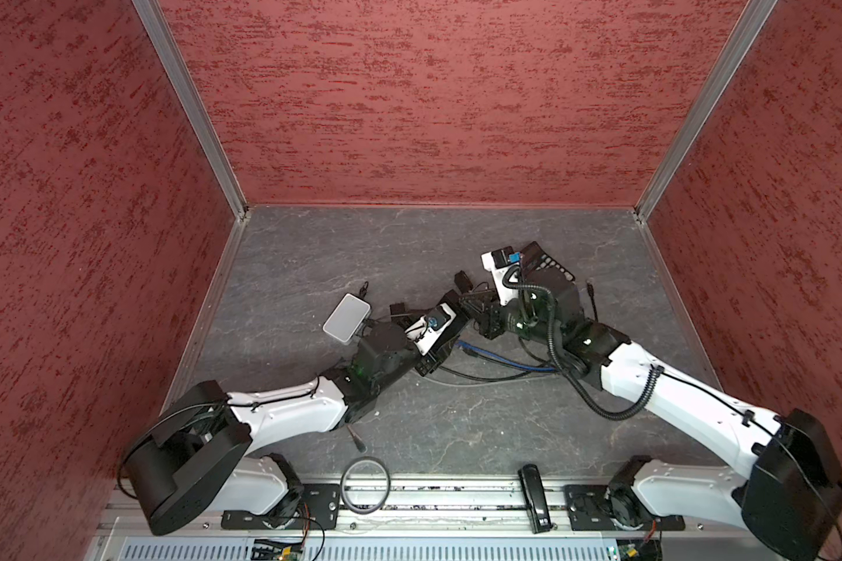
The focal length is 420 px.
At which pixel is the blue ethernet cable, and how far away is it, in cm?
(486, 353), 94.7 cm
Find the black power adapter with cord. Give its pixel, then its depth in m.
(374, 323), 0.985 m
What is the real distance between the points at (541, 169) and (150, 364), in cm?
104.1
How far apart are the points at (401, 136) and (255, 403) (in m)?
0.761
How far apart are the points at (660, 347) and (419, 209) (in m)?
0.714
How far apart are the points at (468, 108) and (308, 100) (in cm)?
38.3
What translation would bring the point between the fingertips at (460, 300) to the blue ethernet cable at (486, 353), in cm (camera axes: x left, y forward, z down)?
-7.4, 16.2, 14.0
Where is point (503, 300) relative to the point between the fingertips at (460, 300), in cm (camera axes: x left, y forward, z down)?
-6.4, -9.4, -1.1
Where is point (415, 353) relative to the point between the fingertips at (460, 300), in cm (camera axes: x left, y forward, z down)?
8.2, -6.0, 8.5
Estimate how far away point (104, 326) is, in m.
0.741
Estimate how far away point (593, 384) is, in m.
0.590
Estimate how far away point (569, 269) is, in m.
1.098
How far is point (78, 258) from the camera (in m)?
0.687
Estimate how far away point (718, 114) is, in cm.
98.6
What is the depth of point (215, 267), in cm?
115.4
